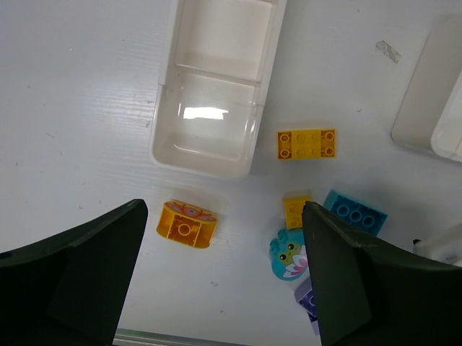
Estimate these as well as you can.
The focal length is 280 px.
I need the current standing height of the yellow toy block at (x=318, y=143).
approximately 2.1 centimeters
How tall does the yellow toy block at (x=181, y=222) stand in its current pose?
approximately 4.1 centimeters
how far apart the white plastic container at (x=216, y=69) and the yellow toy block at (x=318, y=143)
approximately 13.6 centimeters
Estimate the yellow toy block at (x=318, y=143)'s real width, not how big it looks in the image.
approximately 3.0 centimeters
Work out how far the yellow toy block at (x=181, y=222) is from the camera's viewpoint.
approximately 30.2 centimeters
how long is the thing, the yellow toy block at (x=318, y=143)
approximately 6.1 centimeters
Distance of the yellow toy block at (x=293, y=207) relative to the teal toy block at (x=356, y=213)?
approximately 7.2 centimeters
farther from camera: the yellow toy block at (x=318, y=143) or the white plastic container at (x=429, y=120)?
the yellow toy block
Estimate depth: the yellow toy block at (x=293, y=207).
approximately 31.4 centimeters
